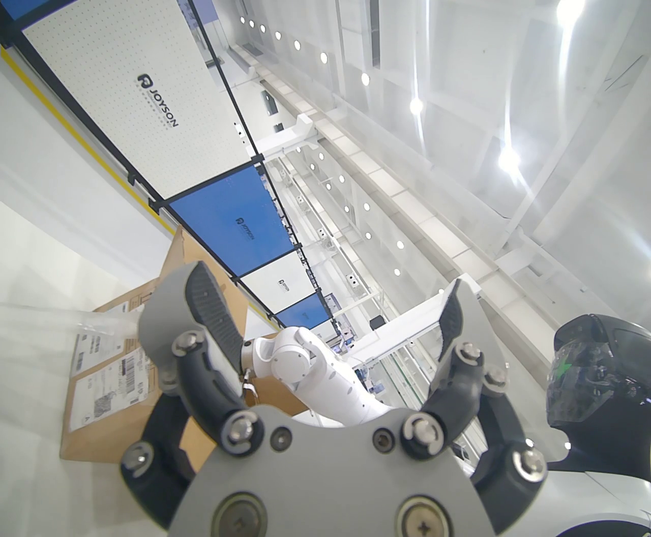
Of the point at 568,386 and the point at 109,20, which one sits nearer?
the point at 568,386

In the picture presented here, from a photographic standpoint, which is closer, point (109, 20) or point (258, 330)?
point (109, 20)

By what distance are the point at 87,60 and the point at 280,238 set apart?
237.1 cm

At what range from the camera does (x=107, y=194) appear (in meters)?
1.70

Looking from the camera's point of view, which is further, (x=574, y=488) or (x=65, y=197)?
(x=65, y=197)

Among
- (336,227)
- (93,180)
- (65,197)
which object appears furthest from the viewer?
(336,227)

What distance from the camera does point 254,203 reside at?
278.6 cm

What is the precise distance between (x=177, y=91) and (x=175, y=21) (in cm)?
43.7

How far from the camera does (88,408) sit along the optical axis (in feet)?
1.01

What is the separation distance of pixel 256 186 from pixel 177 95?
3.331ft

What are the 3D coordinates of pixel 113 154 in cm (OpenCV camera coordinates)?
(-179.9, -93.2, 188.7)

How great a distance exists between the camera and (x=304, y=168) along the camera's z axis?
7947mm

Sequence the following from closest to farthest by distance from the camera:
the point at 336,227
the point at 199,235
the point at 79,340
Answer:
the point at 79,340 → the point at 199,235 → the point at 336,227

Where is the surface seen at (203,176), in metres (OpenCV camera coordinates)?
(-1.258, -0.899, 2.321)

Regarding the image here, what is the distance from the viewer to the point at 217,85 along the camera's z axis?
204.4 cm

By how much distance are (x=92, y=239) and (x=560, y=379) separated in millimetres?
2102

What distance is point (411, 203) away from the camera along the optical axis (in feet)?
18.80

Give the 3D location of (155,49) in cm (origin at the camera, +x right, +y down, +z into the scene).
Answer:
(-122.6, -151.3, 154.2)

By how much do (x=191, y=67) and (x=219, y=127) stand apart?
1.487 feet

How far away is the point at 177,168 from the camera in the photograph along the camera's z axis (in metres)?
2.17

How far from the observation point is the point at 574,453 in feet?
1.12

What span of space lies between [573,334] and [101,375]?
0.80 meters

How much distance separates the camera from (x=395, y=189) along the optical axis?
233.70 inches
